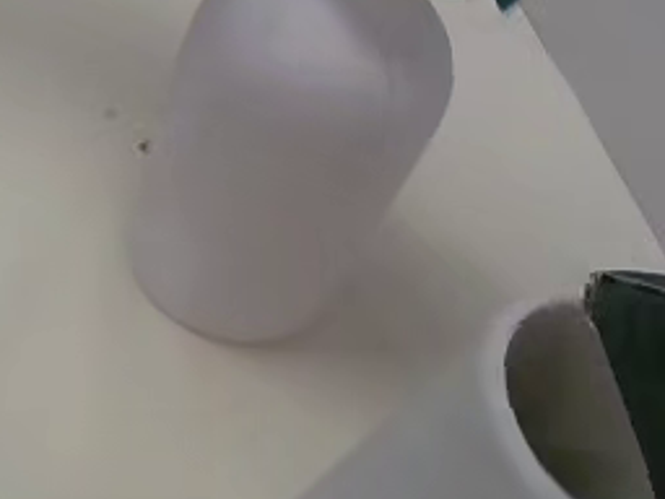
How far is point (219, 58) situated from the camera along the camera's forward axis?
27.5 cm

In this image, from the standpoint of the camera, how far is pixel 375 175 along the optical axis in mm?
291

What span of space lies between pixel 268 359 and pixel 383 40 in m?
0.126

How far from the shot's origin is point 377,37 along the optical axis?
0.878 ft

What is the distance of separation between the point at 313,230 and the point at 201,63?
0.189 ft

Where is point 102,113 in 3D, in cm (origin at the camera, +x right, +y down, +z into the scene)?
(-9.0, -5.3, 39.3)

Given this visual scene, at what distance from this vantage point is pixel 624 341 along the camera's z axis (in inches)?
4.02

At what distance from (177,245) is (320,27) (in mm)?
86

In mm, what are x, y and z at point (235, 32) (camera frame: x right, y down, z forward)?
(-26, -59, 274)

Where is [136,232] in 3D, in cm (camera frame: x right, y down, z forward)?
(-6.5, -0.6, 33.7)

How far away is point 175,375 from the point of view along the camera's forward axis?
0.329 meters

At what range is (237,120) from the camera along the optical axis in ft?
0.894

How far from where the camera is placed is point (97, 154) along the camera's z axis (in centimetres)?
37.7

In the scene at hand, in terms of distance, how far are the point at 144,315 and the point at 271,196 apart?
0.260ft

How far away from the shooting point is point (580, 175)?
0.490 metres

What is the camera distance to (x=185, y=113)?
0.287 m
